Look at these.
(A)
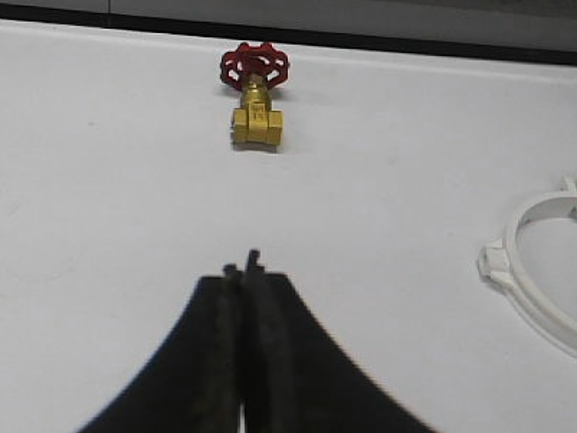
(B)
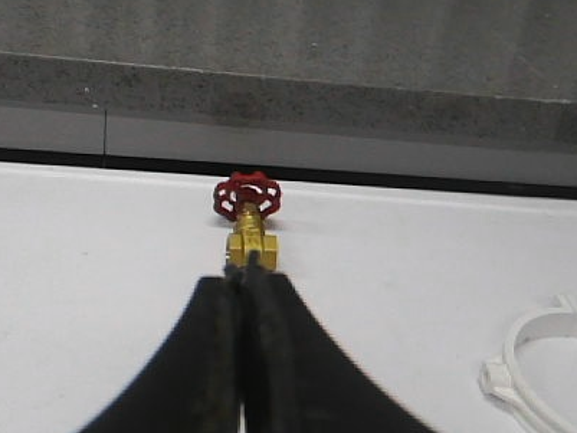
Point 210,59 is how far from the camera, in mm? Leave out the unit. 562
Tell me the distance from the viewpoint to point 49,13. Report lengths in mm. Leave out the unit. 599
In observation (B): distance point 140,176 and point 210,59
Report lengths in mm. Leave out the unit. 114
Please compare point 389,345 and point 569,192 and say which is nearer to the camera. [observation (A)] point 389,345
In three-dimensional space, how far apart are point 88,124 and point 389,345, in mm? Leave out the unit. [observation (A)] 250
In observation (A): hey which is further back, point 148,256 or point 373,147 point 373,147
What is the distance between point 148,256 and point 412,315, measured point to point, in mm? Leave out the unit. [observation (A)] 157
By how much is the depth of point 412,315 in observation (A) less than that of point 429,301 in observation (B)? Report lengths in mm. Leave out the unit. 82
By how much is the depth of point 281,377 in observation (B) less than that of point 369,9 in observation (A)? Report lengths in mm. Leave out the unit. 480
